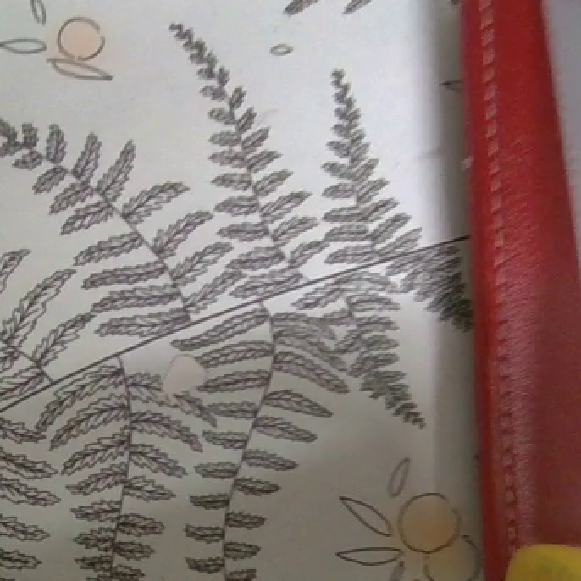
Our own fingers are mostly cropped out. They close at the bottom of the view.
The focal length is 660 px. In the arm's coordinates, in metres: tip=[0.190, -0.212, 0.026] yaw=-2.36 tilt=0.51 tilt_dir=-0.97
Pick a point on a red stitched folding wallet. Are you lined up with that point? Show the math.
Red stitched folding wallet: pixel (546, 473)
Spot straight below the gripper: (218, 544)
Offset right in the image ≈ 0.054 m
Offset up in the image ≈ 0.009 m
Image right, in the arm's axes = (cos(yaw), sin(yaw)) = (cos(-2.36), sin(-2.36)) = (-0.710, -0.704)
Image up, in the arm's axes = (-sin(yaw), cos(yaw)) = (0.704, -0.710)
Move = offset right × image right + offset up × image up = 0.054 × (-0.710, -0.704) + 0.009 × (0.704, -0.710) = (-0.032, -0.044) m
Goal = tip + move = (0.190, -0.212) + (-0.032, -0.044) = (0.158, -0.256) m
Length of the move = √((-0.032)² + (-0.044)²) = 0.054 m
Lined up (within 0.02 m)? 0.054 ≥ 0.02, so no
